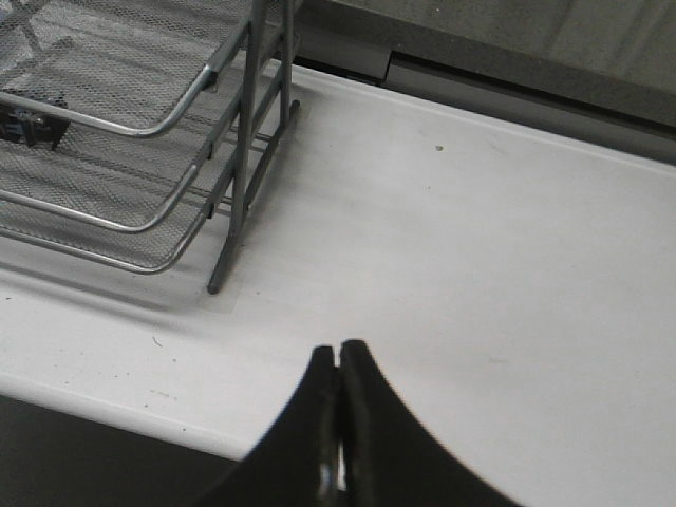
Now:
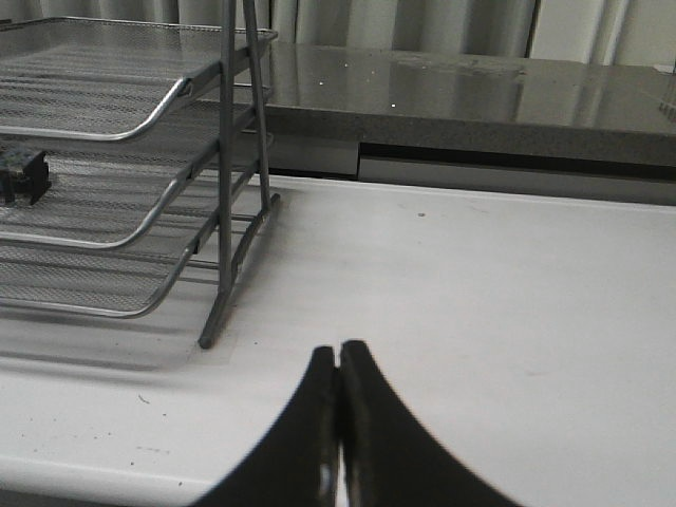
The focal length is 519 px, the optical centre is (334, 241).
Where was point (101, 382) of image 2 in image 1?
[121, 319]
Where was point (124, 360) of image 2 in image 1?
[140, 296]
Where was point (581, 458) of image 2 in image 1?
[510, 449]
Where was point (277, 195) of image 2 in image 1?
[297, 103]
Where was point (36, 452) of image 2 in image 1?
[67, 384]
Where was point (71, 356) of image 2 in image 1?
[93, 285]
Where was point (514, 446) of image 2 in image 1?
[459, 430]
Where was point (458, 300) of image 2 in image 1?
[450, 266]
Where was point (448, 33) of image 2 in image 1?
out of view
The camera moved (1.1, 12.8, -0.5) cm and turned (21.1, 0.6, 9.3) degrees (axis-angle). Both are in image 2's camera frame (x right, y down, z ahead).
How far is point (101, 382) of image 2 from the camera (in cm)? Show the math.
Match in image 1: (121, 319)
Lens distortion: small
With the camera's turn undone = (121, 319) rotated by (-21.1, -0.6, -9.3) degrees = (116, 579)
Disparity in y = 579 - 382 = 197 px
Pixels from centre = 579 - 241 = 338 px
Depth = (focal length * move down - pixels from centre * move ahead) / disparity = (519 * 12.8 - 338 * (-0.5)) / 197 = (6643.2 - (-169)) / 197 = 6812.2 / 197 = 34.6 cm
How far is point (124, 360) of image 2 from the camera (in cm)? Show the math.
Match in image 1: (140, 296)
Lens distortion: small
With the camera's turn undone = (140, 296) rotated by (-21.1, -0.6, -9.3) degrees = (138, 545)
Disparity in y = 545 - 360 = 185 px
Pixels from centre = 545 - 241 = 304 px
Depth = (focal length * move down - pixels from centre * move ahead) / disparity = (519 * 12.8 - 304 * (-0.5)) / 185 = (6643.2 - (-152)) / 185 = 6795.2 / 185 = 36.7 cm
